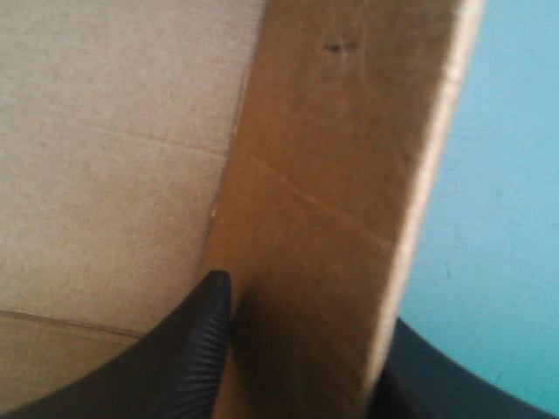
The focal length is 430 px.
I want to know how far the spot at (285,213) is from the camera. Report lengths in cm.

10.6

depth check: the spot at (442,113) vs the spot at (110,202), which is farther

spot at (110,202)

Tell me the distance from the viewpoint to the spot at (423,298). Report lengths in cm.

18.2

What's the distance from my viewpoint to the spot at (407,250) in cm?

6.8

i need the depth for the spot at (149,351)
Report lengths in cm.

7.8

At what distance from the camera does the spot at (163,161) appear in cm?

16.8

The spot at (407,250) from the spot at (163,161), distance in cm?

12.1

